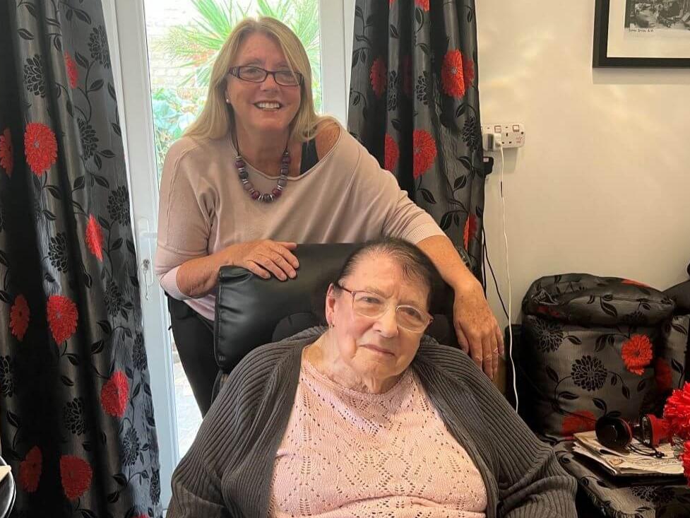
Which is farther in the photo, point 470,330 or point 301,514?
point 470,330

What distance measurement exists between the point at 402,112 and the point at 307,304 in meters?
0.82

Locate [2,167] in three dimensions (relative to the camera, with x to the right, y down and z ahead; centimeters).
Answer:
(-95, -25, 162)

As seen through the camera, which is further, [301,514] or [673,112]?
[673,112]

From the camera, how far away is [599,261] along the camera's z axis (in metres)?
2.13

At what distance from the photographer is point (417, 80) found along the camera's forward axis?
175 centimetres

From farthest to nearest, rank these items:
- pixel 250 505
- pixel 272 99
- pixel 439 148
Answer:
pixel 439 148 → pixel 272 99 → pixel 250 505

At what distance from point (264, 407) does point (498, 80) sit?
54.8 inches

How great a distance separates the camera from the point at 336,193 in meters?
1.60

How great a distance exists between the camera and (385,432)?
114 cm

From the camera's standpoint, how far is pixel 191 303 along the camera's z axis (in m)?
1.52

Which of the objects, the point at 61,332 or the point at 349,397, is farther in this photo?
the point at 61,332

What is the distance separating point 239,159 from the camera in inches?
60.9

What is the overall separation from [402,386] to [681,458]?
0.60 m

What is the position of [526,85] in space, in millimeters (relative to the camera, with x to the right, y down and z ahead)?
(617, -590, 1976)

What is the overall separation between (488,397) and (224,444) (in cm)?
54

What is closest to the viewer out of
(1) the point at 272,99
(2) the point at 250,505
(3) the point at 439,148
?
(2) the point at 250,505

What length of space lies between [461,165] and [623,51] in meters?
0.73

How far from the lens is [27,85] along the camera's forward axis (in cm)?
157

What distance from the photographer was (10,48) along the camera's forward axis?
1621 millimetres

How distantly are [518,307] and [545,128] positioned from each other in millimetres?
636

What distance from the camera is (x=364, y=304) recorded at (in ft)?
3.67

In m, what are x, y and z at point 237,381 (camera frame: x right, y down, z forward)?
(-0.21, 0.25, 1.17)
